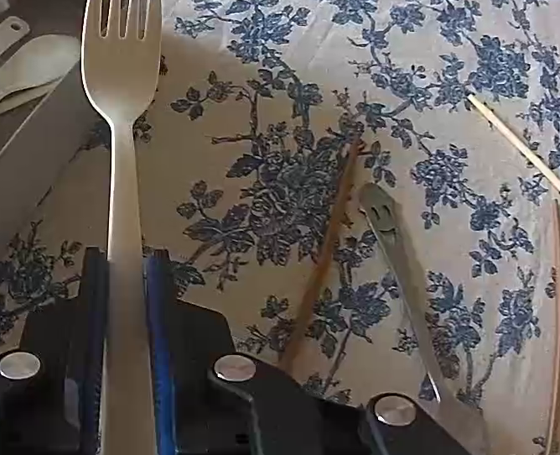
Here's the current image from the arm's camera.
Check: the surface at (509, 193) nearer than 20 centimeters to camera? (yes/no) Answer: No.
